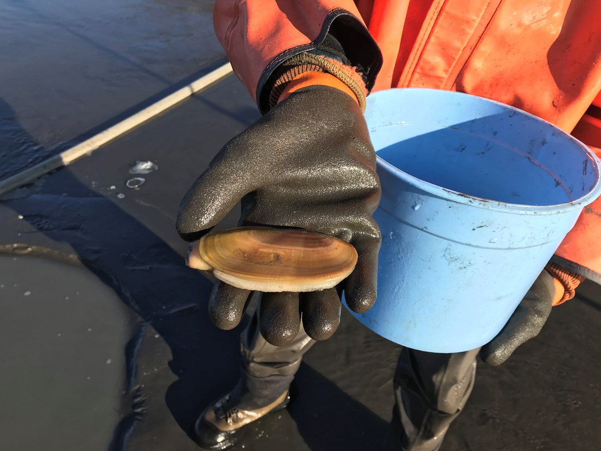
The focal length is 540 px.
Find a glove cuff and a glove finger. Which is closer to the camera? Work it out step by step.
Glove cuff: pixel (318, 67), depth ≈ 47.0 cm
Glove finger: pixel (214, 194), depth ≈ 38.5 cm
Comparison: 38.5 < 47.0
Closer: glove finger
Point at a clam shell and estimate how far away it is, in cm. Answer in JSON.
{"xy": [278, 259], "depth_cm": 37.6}
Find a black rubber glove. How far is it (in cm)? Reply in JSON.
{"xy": [300, 194], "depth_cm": 42.1}
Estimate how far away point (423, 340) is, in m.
0.50
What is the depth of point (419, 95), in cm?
52.7
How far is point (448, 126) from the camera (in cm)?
55.8
